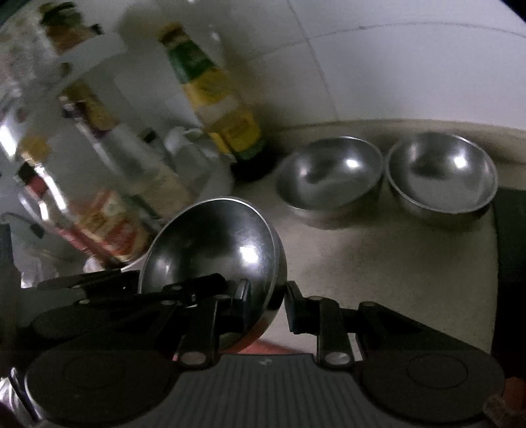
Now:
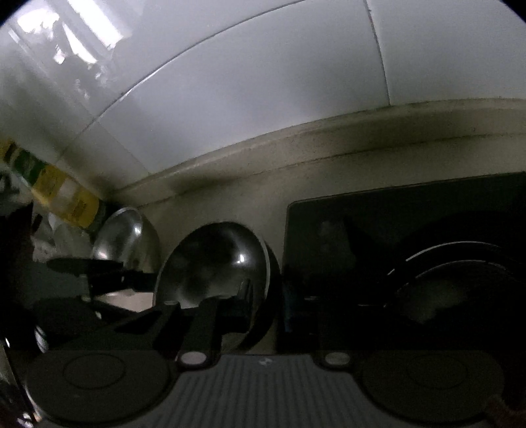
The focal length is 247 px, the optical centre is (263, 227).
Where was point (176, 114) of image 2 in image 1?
[410, 70]
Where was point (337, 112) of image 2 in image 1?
out of view
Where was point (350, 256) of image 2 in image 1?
out of view
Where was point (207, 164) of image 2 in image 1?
[420, 130]
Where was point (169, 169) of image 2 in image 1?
[368, 121]
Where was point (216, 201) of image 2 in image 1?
hidden
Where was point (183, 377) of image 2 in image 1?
on the gripper
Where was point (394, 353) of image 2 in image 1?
on the gripper
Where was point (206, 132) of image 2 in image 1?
[429, 99]
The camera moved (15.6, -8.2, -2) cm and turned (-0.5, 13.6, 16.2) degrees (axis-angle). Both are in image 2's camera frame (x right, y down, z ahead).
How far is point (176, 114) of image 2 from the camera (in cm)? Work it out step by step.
Same point in image 1: (410, 70)
Lens distortion: too large to triangulate
Estimated depth ≈ 24.0 cm
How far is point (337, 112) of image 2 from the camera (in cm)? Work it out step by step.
Same point in image 1: out of view, so can't triangulate
Estimated depth ≈ 22.0 cm
